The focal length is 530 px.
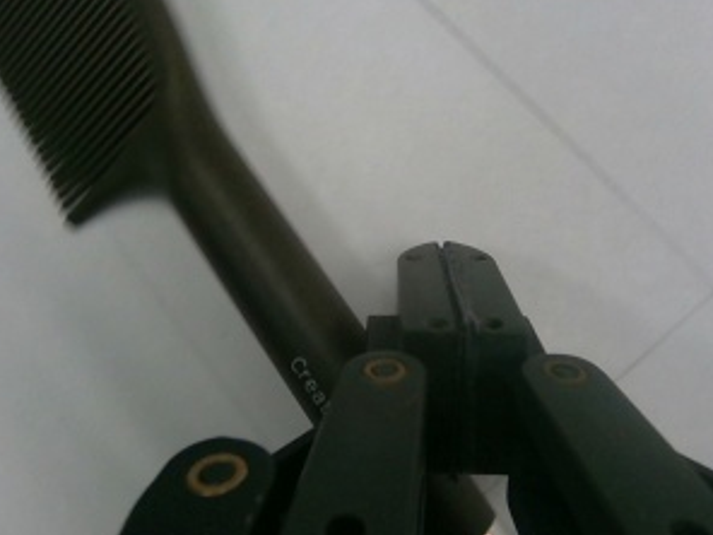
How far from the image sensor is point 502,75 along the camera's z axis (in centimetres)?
11.8

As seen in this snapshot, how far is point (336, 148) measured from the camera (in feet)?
0.399

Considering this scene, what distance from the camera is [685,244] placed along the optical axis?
0.346ft

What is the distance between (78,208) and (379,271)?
0.245 feet

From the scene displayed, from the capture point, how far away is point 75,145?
13.1 cm

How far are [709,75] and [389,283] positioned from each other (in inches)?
3.34

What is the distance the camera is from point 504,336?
74 mm

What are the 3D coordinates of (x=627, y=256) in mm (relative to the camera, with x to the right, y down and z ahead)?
(58, -2, 107)

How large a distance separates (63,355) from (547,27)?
0.443 ft

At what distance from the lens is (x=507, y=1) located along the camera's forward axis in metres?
0.120

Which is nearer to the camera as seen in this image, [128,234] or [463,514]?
[463,514]

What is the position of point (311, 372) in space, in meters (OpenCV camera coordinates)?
(-0.007, 0.017, 0.088)

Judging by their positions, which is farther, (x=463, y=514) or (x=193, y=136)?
(x=193, y=136)

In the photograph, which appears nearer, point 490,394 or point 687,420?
point 490,394

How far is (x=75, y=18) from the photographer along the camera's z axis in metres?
0.123

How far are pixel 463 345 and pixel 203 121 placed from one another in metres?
0.084

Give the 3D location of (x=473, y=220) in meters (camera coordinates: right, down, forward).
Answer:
(0.026, -0.010, 0.114)

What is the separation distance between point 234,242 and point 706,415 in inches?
3.86

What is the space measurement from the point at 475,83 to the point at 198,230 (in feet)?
0.228

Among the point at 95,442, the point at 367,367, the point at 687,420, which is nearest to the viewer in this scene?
the point at 367,367

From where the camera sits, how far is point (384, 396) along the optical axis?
0.214ft

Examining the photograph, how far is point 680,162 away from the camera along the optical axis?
10.8 cm

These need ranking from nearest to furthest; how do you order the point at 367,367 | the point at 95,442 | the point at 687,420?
1. the point at 367,367
2. the point at 687,420
3. the point at 95,442
